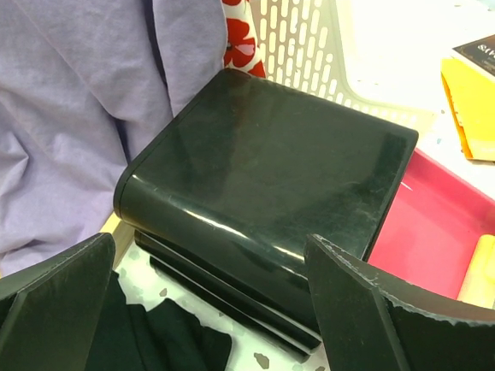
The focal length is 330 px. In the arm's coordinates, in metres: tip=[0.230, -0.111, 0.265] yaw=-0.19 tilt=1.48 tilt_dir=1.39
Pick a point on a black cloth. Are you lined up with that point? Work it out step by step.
Black cloth: pixel (159, 348)
Going straight down, the gripper lands at: (238, 350)
Gap right in the picture ≈ -0.069 m
Gap up in the picture ≈ -0.008 m
Picture right, in the arm's axes = (cos(yaw), sin(yaw)) = (cos(-0.19), sin(-0.19)) = (0.982, -0.189)
Picture up, in the arm's axes = (-sin(yaw), cos(yaw)) = (0.189, 0.982)
Move = gap right × picture right + gap up × picture up = -0.069 × (0.982, -0.189) + (-0.008) × (0.189, 0.982) = (-0.069, 0.005) m
Target = tip + move = (0.230, -0.111) + (-0.069, 0.005) = (0.161, -0.106) m
Distance to move = √((-0.069)² + 0.005²) = 0.069 m
Lined up (within 0.02 m)? 0.069 ≥ 0.02, so no
